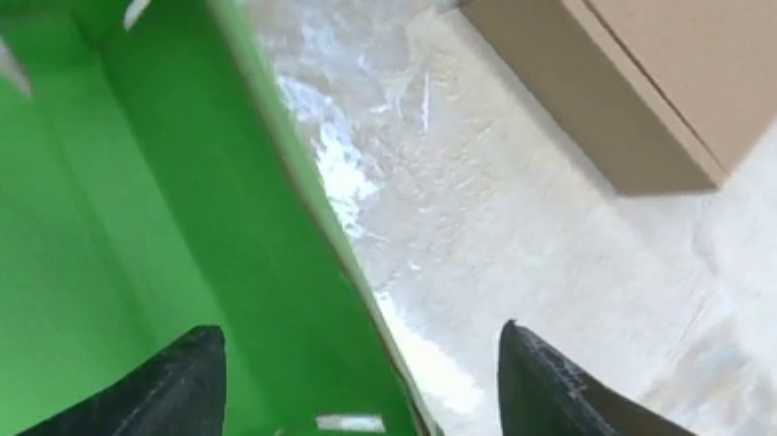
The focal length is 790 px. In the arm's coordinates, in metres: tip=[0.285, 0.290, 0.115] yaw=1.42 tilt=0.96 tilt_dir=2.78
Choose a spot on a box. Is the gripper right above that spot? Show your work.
Box: at (667, 5)
Going straight down, the gripper lands at: (299, 329)
Offset right in the image ≈ 0.107 m
Offset up in the image ≈ 0.093 m
Image right, in the arm's axes = (cos(yaw), sin(yaw)) = (cos(1.42), sin(1.42)) = (0.150, 0.989)
Image up, in the arm's axes = (-sin(yaw), cos(yaw)) = (-0.989, 0.150)
Move = offset right × image right + offset up × image up = 0.107 × (0.150, 0.989) + 0.093 × (-0.989, 0.150) = (-0.076, 0.120) m
Target = tip + move = (0.285, 0.290) + (-0.076, 0.120) = (0.209, 0.410) m
Length of the move = √((-0.076)² + 0.120²) = 0.142 m
Lined up (within 0.02 m)? 0.142 ≥ 0.02, so no
